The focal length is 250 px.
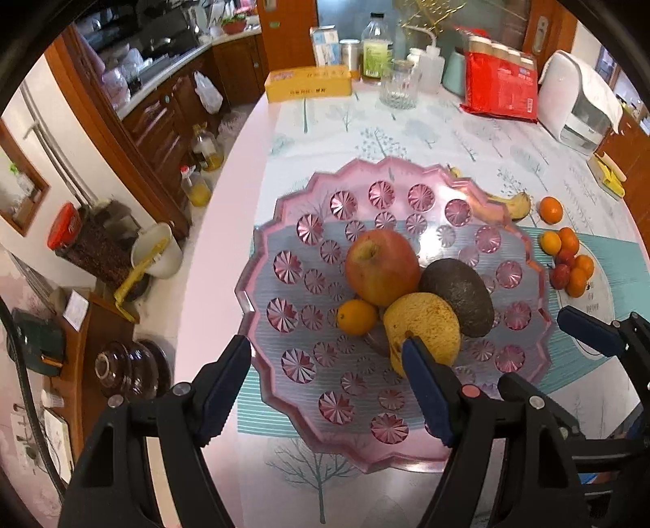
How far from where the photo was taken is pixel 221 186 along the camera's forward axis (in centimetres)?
33.0

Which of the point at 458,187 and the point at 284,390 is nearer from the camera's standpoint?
the point at 284,390

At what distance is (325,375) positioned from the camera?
186mm

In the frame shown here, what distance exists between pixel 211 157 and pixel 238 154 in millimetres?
1275

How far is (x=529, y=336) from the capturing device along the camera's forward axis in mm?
161

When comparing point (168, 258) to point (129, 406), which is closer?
point (129, 406)

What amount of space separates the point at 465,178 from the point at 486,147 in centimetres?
25.3

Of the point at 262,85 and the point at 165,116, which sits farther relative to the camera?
the point at 262,85

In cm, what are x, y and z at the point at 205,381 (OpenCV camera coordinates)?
(-4.4, 3.9, 7.9)

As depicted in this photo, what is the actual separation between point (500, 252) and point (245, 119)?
202.4 centimetres

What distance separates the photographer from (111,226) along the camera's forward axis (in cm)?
87.6

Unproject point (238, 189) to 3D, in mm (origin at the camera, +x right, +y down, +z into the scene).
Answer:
(-120, -122, 324)

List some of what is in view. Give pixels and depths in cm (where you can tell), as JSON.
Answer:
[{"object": "yellow pear", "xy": [425, 325], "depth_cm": 15.5}, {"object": "banana", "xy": [514, 203], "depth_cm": 25.5}, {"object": "dark avocado", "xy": [461, 297], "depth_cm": 18.2}, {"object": "pink glass fruit plate", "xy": [309, 228]}, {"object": "small orange", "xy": [356, 317], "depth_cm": 20.1}, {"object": "red apple", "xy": [382, 266], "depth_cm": 19.3}]

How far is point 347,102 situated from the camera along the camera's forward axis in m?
0.420

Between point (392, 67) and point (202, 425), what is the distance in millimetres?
653

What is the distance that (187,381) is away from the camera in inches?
8.56

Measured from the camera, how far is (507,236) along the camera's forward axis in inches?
7.95

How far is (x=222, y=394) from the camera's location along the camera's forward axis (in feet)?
0.267
